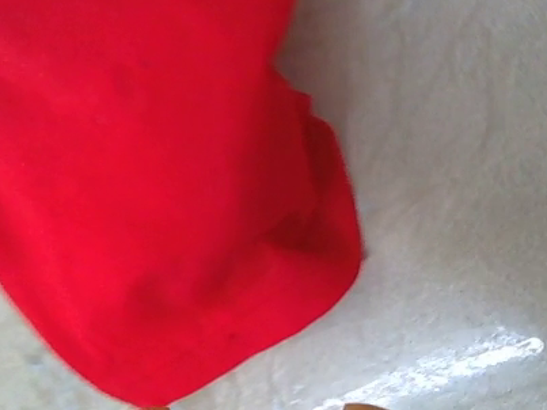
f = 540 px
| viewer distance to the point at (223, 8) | 12 centimeters |
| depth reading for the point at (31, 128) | 15 centimeters |
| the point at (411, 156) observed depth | 12 centimeters |
